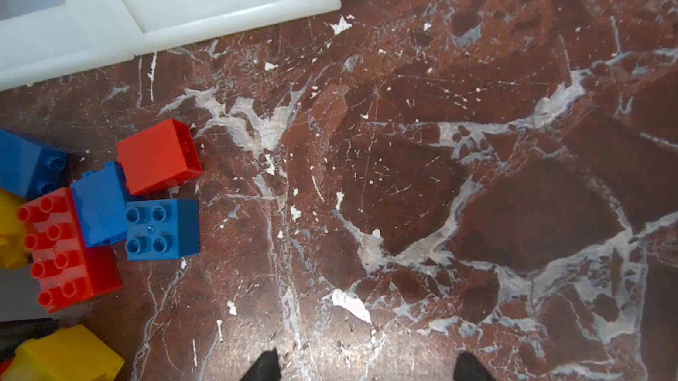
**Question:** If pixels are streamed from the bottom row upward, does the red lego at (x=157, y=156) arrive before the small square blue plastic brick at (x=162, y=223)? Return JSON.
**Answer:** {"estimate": "no"}

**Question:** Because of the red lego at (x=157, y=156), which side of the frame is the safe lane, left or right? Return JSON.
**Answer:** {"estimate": "right"}

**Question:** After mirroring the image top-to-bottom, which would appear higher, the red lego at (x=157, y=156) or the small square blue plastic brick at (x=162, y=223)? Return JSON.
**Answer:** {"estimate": "the small square blue plastic brick"}

